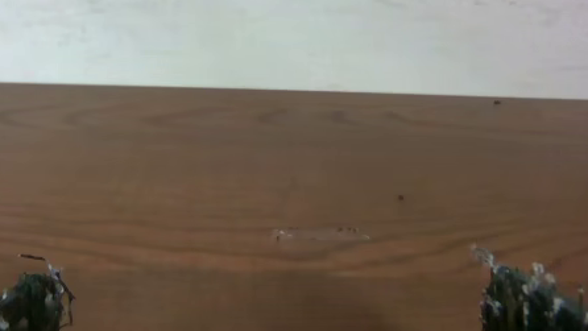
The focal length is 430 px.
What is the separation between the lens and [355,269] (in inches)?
13.20

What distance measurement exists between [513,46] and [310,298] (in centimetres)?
48.8

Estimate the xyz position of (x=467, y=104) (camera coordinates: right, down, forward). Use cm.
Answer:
(24.1, -8.5, 61.5)

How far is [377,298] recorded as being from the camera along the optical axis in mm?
313

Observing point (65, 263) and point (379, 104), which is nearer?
point (65, 263)

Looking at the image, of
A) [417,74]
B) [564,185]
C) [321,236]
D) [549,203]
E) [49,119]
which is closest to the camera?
[321,236]

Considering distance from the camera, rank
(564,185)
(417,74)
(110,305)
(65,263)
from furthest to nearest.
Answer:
(417,74) → (564,185) → (65,263) → (110,305)

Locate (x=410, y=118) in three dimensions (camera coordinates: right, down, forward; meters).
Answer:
(0.150, -0.062, 0.567)

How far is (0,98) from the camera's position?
0.543m

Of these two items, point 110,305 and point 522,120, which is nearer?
point 110,305

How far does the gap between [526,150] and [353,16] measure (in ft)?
0.878

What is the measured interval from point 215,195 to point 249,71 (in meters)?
0.259

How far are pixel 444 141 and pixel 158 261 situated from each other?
0.358 meters

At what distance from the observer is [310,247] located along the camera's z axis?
0.353 metres

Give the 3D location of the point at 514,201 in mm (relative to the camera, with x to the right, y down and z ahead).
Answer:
(211, 34, 427)

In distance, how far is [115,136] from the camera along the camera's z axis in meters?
0.480

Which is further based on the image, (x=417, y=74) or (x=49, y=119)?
(x=417, y=74)

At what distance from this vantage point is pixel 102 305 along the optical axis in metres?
0.287

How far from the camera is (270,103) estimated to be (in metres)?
0.581

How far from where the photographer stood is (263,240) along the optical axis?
1.162ft

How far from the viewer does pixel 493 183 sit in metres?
0.450

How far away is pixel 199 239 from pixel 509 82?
20.10 inches

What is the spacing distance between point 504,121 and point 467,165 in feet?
0.472
